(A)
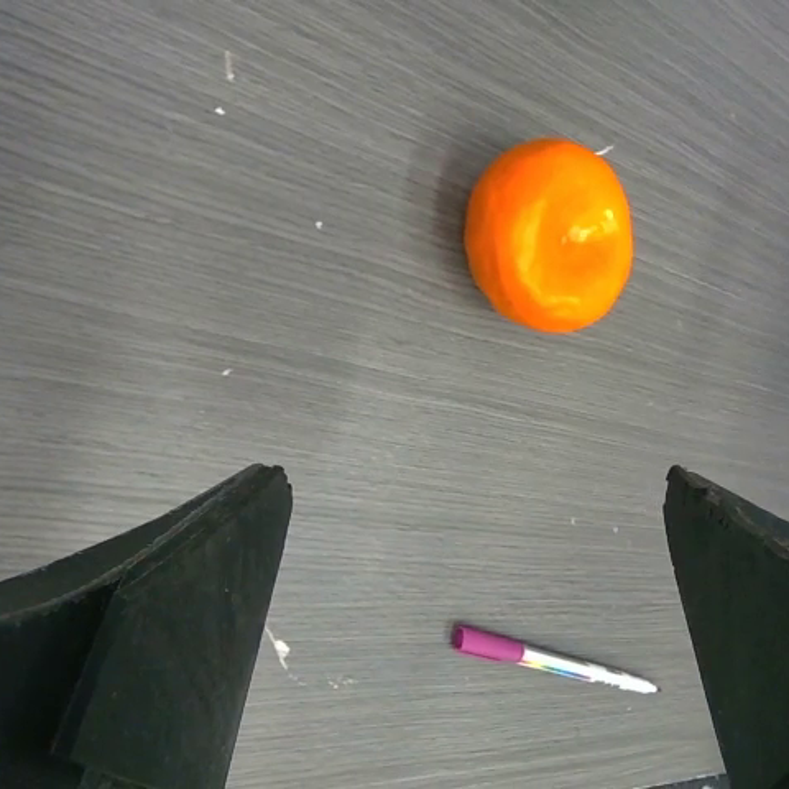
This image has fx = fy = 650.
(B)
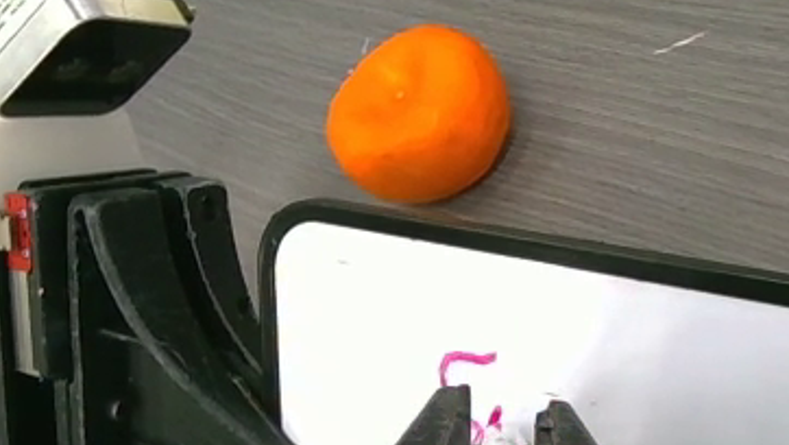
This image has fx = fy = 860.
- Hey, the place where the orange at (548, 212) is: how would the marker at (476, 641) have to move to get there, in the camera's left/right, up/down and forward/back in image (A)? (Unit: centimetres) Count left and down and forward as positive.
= -3.1, -20.2, -6.6
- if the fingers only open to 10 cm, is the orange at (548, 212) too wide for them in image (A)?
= no
